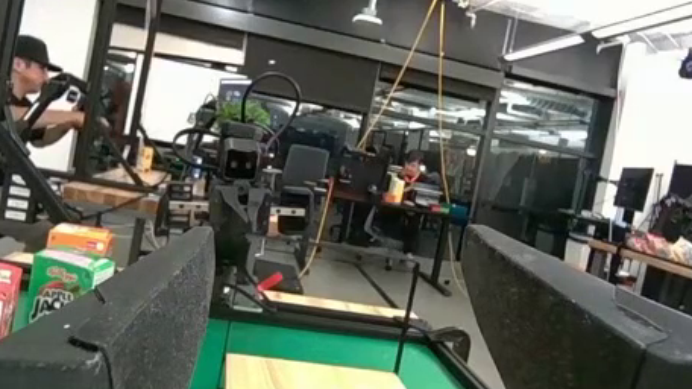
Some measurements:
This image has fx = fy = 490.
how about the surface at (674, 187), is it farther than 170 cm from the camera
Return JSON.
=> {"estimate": true}
